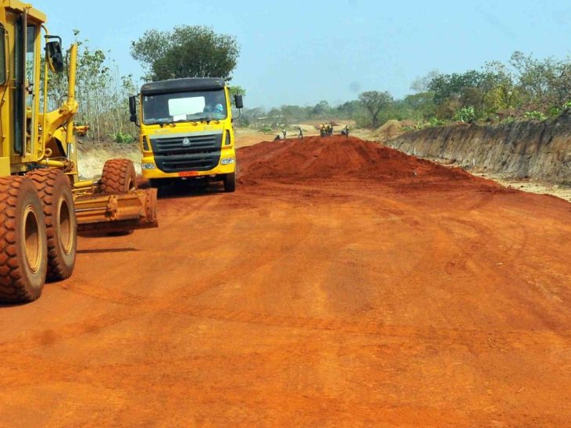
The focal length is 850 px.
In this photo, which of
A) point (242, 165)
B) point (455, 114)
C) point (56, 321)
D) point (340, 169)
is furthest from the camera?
point (455, 114)

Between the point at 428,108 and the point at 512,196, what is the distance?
6304 centimetres

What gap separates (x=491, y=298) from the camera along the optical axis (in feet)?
26.9

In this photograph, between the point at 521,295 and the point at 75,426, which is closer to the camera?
the point at 75,426

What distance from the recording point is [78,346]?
6.55 meters

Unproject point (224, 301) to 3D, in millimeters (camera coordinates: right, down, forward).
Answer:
(-584, 837, 8178)

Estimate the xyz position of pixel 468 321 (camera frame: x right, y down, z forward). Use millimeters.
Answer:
(1485, 890, 7331)

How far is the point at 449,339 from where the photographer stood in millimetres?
6771

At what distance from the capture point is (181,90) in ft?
65.6

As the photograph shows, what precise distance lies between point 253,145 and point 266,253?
42445 millimetres

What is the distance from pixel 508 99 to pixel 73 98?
1591 inches

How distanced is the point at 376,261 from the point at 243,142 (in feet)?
180

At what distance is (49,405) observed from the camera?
5170mm

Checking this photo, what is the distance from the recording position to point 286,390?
5502 millimetres

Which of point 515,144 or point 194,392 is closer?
point 194,392

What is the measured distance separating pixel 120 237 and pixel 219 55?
163 ft

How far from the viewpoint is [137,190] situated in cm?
1244

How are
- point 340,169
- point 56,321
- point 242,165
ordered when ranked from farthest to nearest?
point 242,165
point 340,169
point 56,321

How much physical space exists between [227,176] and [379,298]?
40.9ft

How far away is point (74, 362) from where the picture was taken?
20.1 feet

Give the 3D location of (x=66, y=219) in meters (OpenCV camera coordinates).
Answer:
(-2.51, 0.06, 9.59)

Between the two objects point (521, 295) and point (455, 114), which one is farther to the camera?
point (455, 114)

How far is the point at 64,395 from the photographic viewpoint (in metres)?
5.36
